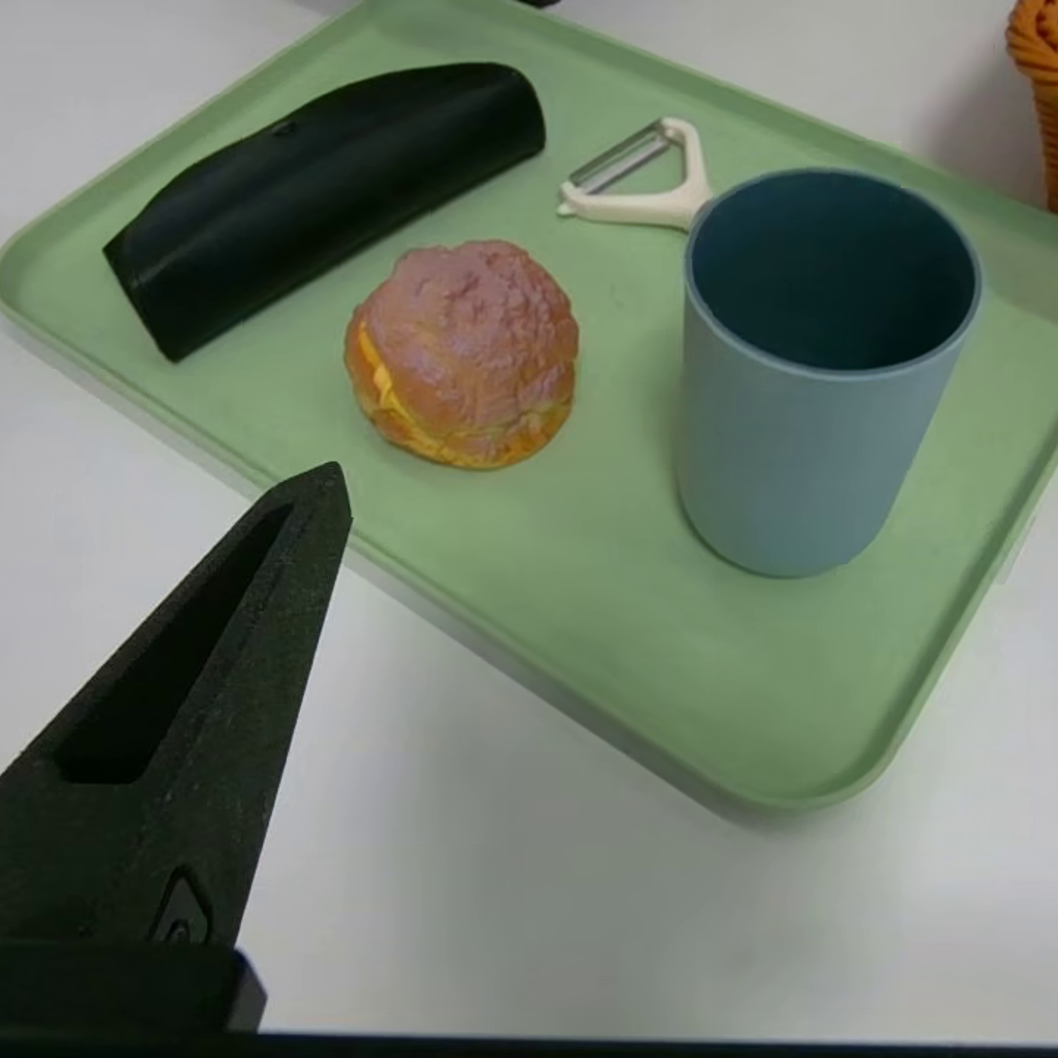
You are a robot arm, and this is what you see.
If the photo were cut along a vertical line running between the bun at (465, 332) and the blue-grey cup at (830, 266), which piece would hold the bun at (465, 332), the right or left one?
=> Left.
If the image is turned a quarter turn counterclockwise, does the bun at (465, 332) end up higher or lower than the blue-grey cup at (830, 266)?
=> Lower.
